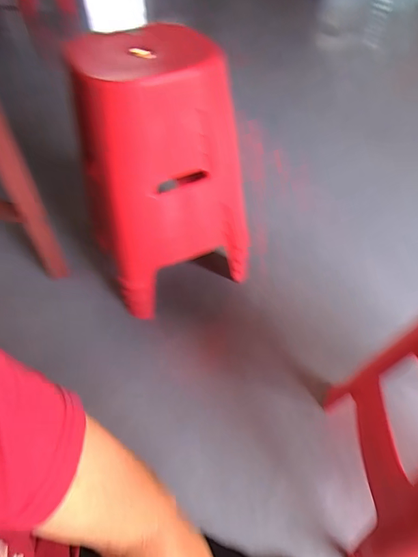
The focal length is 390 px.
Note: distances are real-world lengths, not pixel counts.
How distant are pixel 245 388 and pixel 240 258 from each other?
0.34 metres

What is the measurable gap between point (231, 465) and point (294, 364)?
0.26 m

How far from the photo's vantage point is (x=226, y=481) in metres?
0.78

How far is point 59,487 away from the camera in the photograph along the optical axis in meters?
0.22

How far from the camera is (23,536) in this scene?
0.29 metres

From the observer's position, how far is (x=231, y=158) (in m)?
0.82

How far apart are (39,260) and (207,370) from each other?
23.07 inches

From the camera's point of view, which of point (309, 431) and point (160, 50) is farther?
point (309, 431)

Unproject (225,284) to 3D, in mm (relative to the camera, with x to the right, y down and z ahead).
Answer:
(48, 19, 1109)

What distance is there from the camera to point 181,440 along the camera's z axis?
2.732ft

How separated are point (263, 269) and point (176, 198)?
0.37m

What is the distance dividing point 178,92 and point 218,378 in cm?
60.6

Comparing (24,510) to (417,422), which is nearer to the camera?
(24,510)

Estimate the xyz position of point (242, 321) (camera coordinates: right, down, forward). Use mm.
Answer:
(99, 124, 1125)

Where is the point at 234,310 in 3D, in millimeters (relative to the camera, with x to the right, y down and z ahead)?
(75, 94, 1122)

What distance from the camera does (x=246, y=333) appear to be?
3.686 feet

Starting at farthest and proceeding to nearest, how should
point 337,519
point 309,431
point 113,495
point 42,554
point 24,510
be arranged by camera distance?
1. point 309,431
2. point 337,519
3. point 42,554
4. point 113,495
5. point 24,510

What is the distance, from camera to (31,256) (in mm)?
1096

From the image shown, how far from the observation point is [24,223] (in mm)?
1043

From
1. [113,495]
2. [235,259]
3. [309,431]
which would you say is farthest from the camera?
[235,259]

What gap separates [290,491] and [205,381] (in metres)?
0.28

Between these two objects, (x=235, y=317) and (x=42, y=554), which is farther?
(x=235, y=317)

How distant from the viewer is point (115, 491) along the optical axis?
24.1cm
